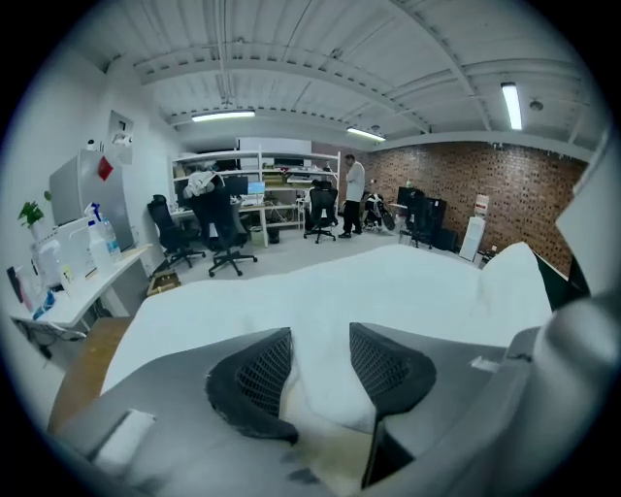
Input: I'd like the distance from the camera to the point at (258, 250).
Output: It's 2.29 meters away.
Input: I'd like the distance from the camera to the point at (275, 236).
Output: It's 2.58 meters away.
Input: I'd like the distance from the camera to the point at (298, 135).
Output: It's 3.07 meters away.
Input: I'd like the distance from the camera to the point at (386, 169).
Output: It's 3.71 meters away.
